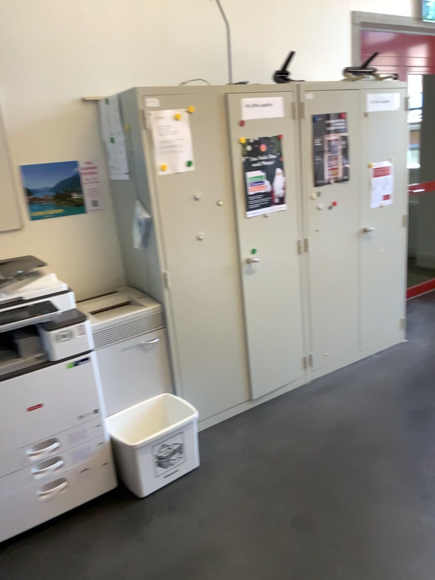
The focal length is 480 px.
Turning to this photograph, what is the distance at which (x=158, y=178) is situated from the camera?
94.5 inches

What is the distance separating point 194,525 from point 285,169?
1939 millimetres

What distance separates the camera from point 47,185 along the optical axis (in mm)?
2584

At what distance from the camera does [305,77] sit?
3416 millimetres

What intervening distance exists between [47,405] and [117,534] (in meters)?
0.65

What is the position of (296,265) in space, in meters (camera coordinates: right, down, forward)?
(0.50, -0.12, 3.00)

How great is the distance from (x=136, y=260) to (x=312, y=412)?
140 centimetres

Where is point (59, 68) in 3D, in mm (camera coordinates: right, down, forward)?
(-828, -1133, 2518)

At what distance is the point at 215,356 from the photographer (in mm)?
2801

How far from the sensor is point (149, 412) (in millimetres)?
2594

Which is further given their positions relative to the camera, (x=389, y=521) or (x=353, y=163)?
(x=353, y=163)

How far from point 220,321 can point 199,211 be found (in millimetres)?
656

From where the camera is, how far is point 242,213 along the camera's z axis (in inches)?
106

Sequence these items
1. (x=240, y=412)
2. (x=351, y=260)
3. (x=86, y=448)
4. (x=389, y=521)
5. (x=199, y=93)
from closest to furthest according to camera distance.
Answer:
(x=389, y=521) → (x=86, y=448) → (x=199, y=93) → (x=240, y=412) → (x=351, y=260)

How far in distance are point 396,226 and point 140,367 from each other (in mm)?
2108

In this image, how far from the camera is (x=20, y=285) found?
2.15 metres

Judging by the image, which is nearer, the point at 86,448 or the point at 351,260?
the point at 86,448

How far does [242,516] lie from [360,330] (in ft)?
5.82

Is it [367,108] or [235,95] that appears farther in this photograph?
[367,108]

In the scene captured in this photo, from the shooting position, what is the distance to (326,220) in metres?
3.09

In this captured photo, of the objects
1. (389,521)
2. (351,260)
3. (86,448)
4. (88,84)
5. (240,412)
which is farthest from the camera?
(351,260)

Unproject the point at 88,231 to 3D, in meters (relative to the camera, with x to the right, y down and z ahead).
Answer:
(-0.74, -0.30, 2.77)

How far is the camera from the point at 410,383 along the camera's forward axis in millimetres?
3150
